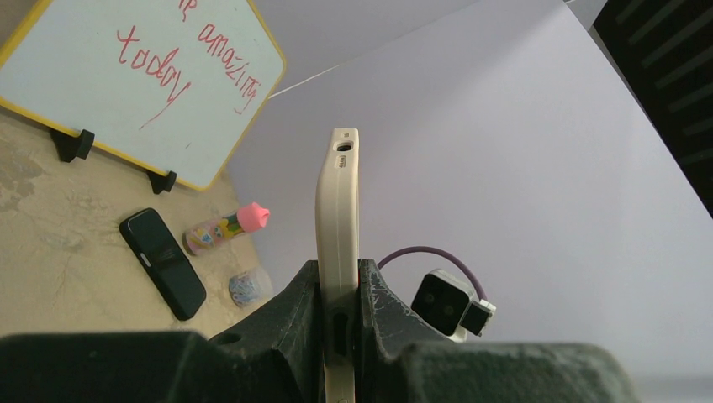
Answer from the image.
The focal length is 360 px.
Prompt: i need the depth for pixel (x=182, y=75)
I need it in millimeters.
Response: 469 mm

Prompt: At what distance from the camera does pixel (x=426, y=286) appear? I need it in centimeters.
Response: 30.1 cm

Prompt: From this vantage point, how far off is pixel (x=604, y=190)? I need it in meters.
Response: 0.767 m

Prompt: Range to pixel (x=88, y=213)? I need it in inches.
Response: 15.4 in

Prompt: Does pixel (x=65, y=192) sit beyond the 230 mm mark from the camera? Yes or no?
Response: Yes

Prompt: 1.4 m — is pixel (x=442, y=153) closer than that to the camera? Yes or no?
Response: Yes

